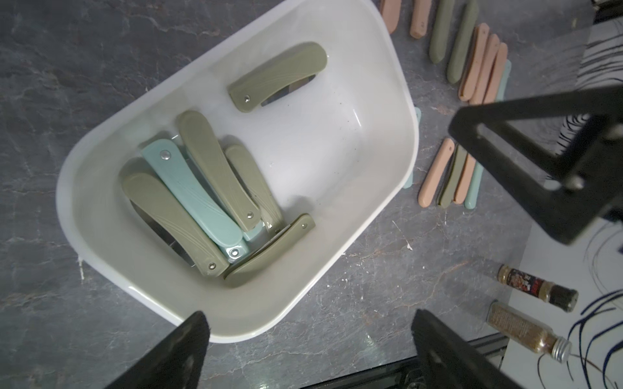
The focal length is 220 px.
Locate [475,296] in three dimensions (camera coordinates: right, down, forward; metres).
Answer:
(0.345, 0.192, 0.448)

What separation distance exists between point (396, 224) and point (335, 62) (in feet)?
0.688

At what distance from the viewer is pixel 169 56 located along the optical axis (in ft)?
0.548

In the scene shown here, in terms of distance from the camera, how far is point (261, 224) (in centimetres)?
21.1

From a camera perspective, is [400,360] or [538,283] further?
[538,283]

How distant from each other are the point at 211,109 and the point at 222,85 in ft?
0.068

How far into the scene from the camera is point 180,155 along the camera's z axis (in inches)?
6.43

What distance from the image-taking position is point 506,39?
0.346 metres

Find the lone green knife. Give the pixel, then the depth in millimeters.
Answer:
[276,77], 194 millimeters

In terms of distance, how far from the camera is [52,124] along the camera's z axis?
5.73 inches

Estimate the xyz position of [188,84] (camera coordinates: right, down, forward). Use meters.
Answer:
(-0.072, -0.063, 0.130)

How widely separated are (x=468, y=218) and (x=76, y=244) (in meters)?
0.489

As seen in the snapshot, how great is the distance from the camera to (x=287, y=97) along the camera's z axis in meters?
0.210

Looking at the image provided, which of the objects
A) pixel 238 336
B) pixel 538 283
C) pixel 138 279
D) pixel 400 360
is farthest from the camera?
pixel 538 283

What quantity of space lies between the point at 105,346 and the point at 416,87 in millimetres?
408

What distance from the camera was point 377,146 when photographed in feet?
0.794

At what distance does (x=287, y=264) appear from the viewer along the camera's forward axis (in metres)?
0.201

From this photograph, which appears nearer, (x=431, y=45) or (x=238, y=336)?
(x=238, y=336)
